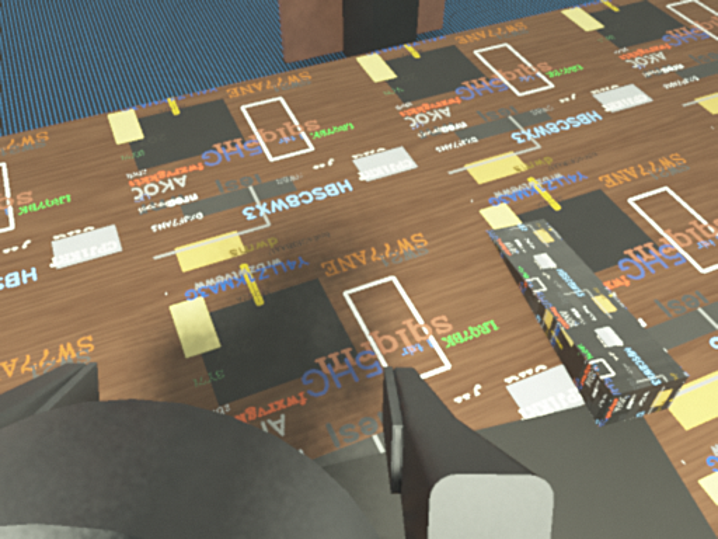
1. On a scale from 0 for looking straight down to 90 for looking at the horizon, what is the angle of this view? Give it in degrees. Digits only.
43
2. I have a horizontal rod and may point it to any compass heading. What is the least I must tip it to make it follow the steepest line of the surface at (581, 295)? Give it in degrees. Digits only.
11
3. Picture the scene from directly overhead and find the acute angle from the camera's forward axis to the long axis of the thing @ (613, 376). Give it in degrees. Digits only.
15
